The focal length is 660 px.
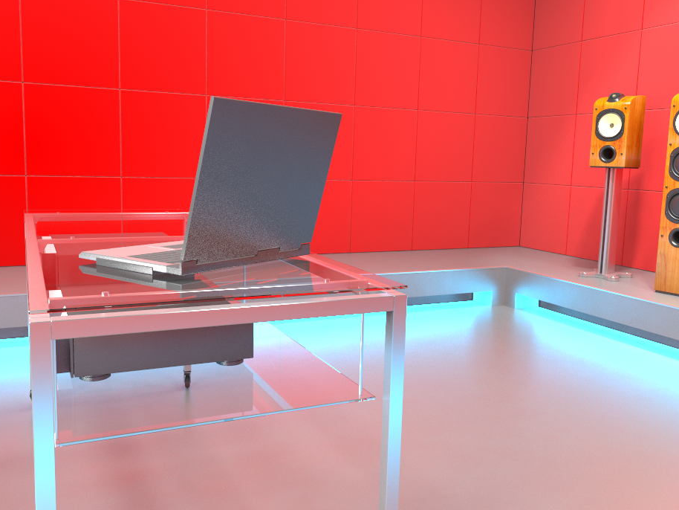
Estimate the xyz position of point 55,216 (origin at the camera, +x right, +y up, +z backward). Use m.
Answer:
(-0.87, 0.12, -2.02)

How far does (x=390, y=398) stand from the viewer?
3.53 feet

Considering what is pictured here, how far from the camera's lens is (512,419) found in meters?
2.32

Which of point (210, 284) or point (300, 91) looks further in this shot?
point (300, 91)

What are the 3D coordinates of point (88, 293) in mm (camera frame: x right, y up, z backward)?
(-355, -54, -935)

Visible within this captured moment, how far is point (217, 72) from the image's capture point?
3995 millimetres

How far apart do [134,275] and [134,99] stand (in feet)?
9.87

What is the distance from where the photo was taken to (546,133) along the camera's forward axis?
4.88 meters

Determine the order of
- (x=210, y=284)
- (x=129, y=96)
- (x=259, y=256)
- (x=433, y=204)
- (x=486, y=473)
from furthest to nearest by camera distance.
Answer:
(x=433, y=204) > (x=129, y=96) > (x=486, y=473) > (x=259, y=256) > (x=210, y=284)

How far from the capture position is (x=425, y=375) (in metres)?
2.78

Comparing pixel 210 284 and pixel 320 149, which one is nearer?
pixel 210 284

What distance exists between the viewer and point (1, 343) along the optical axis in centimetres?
307

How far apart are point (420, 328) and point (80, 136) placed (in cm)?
218

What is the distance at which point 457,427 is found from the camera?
2240mm

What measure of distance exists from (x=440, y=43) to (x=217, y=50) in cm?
161

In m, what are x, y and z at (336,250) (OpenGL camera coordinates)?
(-0.02, 0.03, -4.51)

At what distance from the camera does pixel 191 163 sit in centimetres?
400

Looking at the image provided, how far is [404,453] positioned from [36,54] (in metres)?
2.93

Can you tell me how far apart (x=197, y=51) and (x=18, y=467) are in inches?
108

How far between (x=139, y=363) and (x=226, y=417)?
254 millimetres

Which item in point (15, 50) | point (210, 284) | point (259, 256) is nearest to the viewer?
point (210, 284)

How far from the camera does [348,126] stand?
442 cm

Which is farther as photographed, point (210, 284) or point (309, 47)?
point (309, 47)
